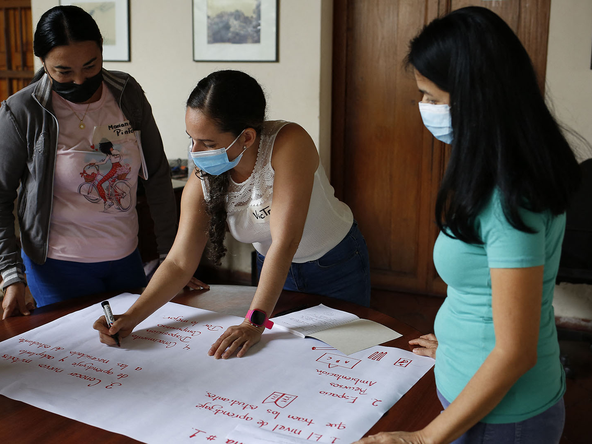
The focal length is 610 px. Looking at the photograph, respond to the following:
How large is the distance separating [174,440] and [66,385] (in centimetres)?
34

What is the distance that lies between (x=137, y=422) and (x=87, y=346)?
1.35ft

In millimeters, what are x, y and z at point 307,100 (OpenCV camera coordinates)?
(76, -783, 3930)

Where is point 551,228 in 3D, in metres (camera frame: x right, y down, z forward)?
(0.37, 0.01, 0.90)

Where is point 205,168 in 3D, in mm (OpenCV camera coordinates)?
(-244, -143, 1627)

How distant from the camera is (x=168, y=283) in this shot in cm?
166

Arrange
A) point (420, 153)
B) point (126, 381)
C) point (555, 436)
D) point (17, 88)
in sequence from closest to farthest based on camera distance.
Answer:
1. point (555, 436)
2. point (126, 381)
3. point (420, 153)
4. point (17, 88)

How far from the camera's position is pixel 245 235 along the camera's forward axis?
176 cm

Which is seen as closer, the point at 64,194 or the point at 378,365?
the point at 378,365

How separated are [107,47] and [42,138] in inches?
117

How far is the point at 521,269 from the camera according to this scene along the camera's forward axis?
33.2 inches

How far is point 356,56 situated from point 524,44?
1.02 metres

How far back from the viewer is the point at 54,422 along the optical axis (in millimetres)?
1118

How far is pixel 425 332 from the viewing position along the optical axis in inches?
134

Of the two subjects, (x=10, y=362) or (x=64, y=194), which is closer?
(x=10, y=362)

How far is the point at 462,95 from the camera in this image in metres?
0.89

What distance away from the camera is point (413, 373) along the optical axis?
51.2 inches

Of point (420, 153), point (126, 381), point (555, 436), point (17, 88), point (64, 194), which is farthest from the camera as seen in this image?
point (17, 88)

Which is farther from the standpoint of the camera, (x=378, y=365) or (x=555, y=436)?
(x=378, y=365)

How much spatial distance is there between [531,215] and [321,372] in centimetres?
62

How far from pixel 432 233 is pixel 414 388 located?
2.83 m

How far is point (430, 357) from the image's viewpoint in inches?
54.3

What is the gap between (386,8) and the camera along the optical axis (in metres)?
3.83
